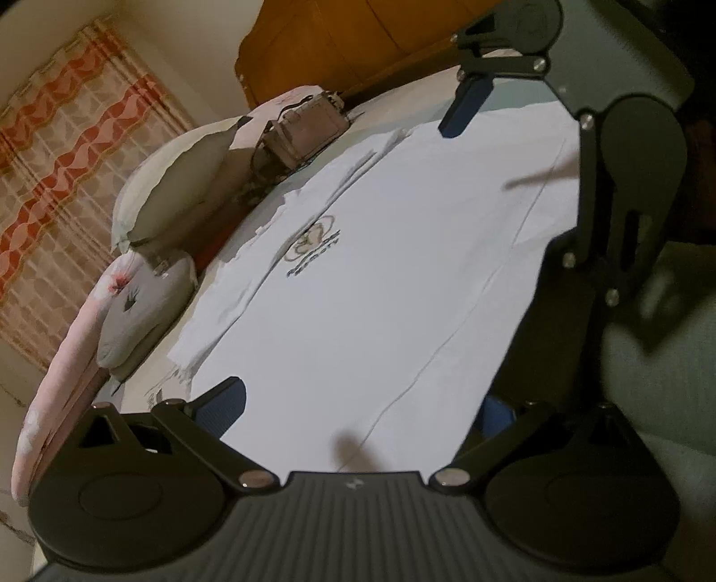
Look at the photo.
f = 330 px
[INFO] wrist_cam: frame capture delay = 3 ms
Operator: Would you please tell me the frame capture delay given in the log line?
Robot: 3 ms
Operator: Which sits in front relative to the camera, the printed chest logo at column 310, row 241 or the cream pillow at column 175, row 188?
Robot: The printed chest logo
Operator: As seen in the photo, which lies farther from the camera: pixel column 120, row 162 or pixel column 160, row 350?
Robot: Pixel column 120, row 162
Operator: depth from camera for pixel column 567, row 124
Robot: 8.6 inches
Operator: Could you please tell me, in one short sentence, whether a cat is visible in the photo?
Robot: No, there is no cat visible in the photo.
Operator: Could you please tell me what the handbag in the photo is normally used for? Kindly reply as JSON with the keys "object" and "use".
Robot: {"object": "handbag", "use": "carrying personal belongings"}
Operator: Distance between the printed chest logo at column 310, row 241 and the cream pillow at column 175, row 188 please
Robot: 19.4 inches
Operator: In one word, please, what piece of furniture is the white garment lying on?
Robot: Bed
